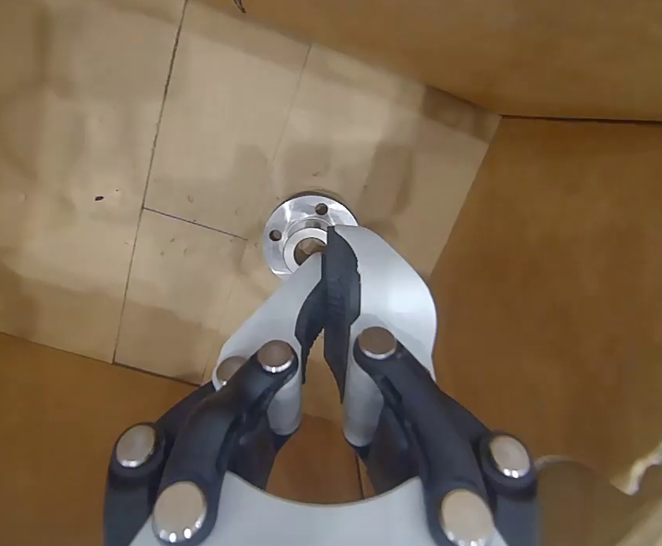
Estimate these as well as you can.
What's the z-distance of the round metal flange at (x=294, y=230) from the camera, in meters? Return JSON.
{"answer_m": 0.20}

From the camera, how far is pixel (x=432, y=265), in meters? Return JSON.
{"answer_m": 0.23}

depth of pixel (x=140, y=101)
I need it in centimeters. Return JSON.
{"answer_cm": 19}

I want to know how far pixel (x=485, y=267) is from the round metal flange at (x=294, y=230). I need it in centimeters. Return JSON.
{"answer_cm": 10}

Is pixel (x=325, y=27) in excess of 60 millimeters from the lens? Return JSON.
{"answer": true}

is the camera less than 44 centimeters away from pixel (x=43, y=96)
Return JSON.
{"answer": true}

